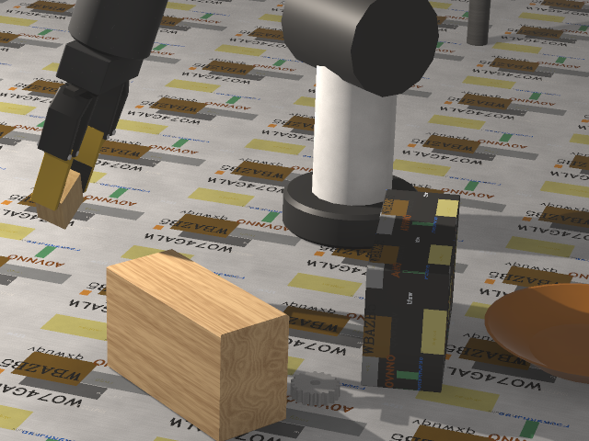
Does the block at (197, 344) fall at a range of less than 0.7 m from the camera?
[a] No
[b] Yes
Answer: [a] No
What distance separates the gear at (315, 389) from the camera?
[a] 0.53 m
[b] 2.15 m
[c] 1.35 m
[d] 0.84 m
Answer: [c] 1.35 m
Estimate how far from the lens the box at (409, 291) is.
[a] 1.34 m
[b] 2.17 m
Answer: [a] 1.34 m
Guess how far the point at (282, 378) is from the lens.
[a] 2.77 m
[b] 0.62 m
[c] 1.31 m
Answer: [c] 1.31 m
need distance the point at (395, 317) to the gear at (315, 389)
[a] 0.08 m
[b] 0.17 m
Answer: [a] 0.08 m
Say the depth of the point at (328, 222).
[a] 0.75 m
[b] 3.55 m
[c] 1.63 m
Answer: [c] 1.63 m
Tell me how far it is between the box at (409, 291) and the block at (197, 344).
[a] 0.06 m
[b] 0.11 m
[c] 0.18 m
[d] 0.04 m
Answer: [c] 0.18 m
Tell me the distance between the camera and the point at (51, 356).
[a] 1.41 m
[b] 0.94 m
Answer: [a] 1.41 m
